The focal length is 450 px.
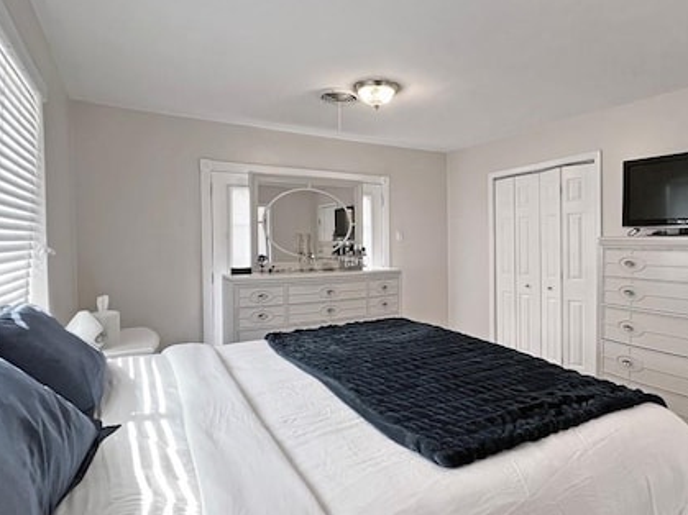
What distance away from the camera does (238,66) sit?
2.78 meters

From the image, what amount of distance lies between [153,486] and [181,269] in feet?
9.76

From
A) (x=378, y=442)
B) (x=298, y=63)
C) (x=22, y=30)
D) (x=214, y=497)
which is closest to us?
(x=214, y=497)

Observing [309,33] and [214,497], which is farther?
[309,33]

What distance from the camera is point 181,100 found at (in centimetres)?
352

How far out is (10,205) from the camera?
6.78 ft

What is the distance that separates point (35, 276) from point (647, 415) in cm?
283

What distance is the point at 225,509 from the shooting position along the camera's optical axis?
99cm

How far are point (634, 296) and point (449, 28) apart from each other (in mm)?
2040

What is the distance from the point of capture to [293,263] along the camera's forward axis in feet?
14.0

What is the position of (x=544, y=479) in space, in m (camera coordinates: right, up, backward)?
(0.52, -0.57, -1.09)

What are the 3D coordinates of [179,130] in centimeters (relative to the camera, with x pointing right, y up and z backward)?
(-131, 105, -392)

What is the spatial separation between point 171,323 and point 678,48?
4.06m

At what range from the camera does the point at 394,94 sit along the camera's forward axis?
3.10m

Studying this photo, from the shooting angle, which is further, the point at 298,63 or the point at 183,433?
the point at 298,63

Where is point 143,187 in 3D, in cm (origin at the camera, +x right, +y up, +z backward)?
(-155, 56, -384)

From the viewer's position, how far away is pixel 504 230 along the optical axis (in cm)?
439

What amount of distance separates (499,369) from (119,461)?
1.38 meters

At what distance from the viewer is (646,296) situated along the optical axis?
2.62 m

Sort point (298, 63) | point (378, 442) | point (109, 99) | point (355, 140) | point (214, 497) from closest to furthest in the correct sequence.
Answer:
point (214, 497), point (378, 442), point (298, 63), point (109, 99), point (355, 140)

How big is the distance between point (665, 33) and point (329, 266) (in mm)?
3175

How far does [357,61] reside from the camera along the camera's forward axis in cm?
261

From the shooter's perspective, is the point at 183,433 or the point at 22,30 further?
the point at 22,30
